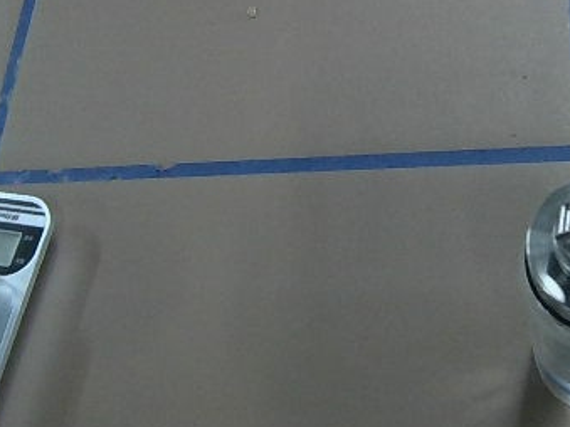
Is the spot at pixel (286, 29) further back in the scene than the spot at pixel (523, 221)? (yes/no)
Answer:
yes
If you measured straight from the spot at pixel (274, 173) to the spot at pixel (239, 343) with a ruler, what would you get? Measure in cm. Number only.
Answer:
10.5
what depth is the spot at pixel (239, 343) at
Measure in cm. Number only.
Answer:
45.2
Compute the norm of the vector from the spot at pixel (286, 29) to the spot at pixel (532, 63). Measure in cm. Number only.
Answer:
16.5
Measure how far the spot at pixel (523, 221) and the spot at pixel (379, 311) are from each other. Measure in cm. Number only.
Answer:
9.5
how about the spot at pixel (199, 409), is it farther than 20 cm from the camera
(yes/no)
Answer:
yes
